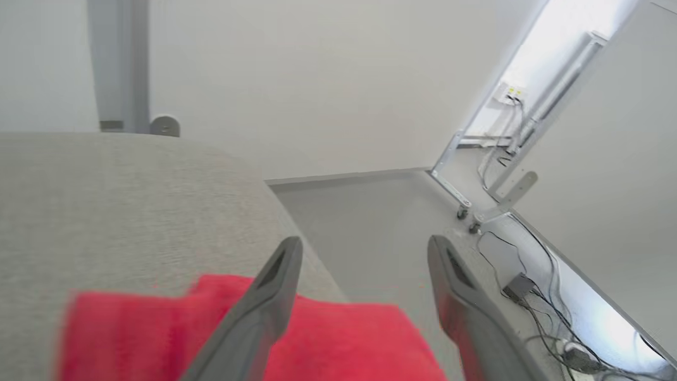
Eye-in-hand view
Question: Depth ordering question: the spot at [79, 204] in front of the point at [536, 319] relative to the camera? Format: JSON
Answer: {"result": true}

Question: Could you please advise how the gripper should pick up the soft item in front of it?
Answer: Pinch a raised fold gently.

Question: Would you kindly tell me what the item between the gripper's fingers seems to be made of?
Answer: It seems to be made of soft fabric.

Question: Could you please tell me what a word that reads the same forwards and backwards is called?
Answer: Such a word is called a palindrome.

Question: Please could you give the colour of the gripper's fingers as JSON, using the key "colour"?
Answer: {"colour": "dark grey"}

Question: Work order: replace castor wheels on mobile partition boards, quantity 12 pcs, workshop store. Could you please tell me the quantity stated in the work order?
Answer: 12 pcs

